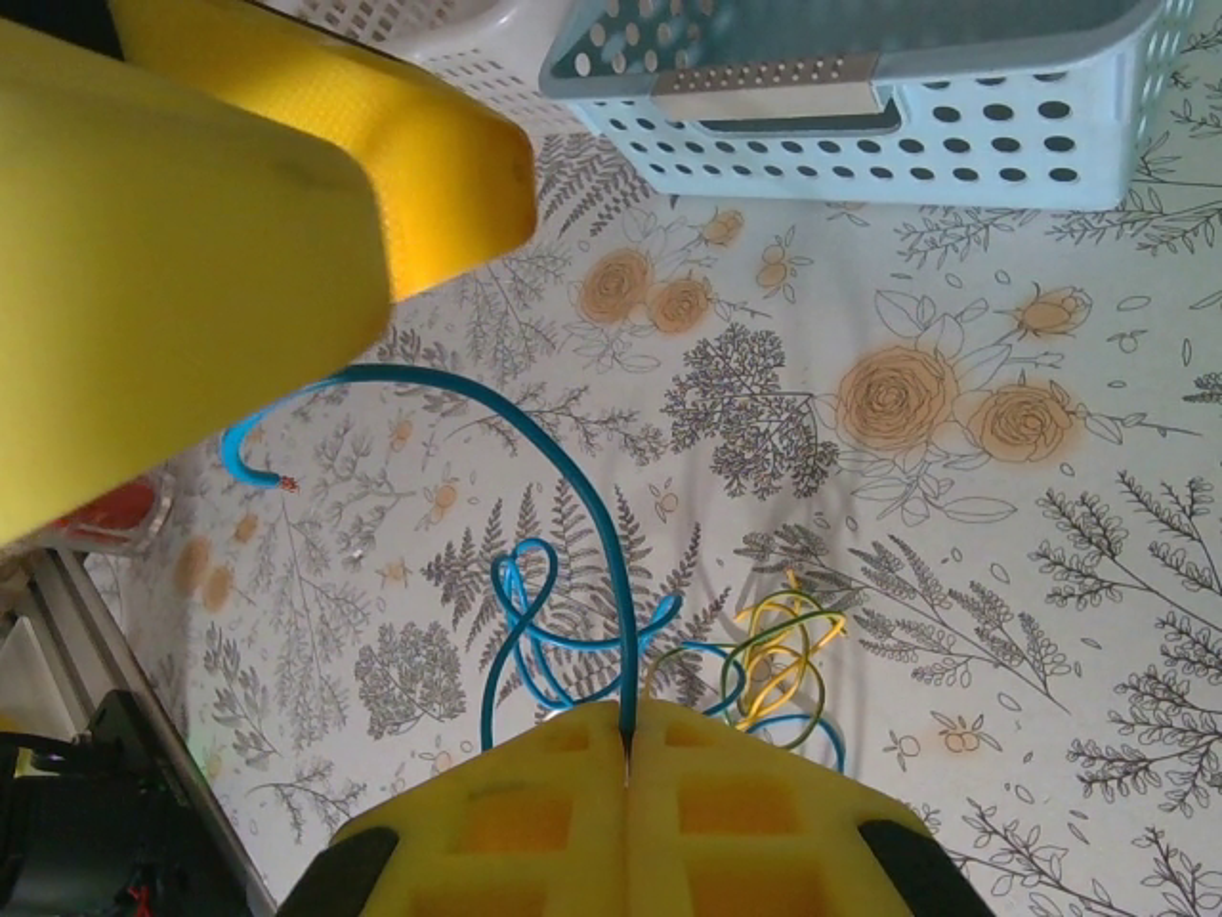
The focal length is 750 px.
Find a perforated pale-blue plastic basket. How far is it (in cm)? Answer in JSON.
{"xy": [986, 104], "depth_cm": 21.1}
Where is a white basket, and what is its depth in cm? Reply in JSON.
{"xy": [485, 46], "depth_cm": 29.8}
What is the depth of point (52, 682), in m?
0.515
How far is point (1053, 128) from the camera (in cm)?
21.1
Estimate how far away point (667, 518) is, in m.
0.291
